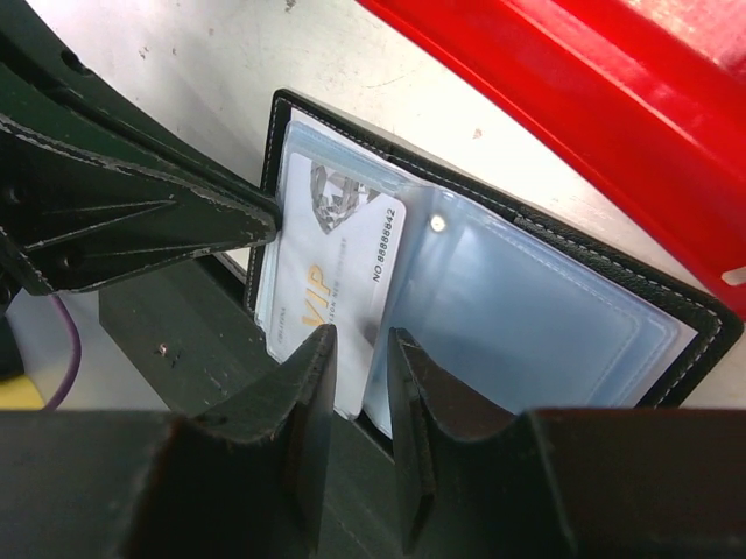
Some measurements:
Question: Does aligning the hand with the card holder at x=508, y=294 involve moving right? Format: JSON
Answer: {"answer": true}

